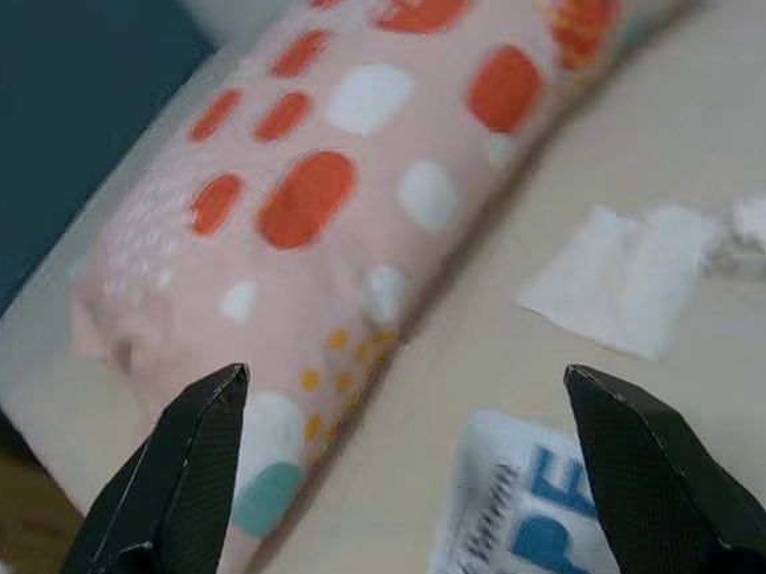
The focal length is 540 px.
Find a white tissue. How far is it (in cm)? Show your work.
Pixel: (619, 284)
Edges: (572, 241), (687, 298)
Size in pixels = sqrt((687 - 572)**2 + (298 - 241)**2) = 128 px
True size ~ 8.2 cm
Depth = focal length * true size / size in pixels = 540 * 8.2 / 128 = 34.6 cm
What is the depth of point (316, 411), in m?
0.311
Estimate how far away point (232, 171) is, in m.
0.370
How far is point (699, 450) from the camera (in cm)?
7.9
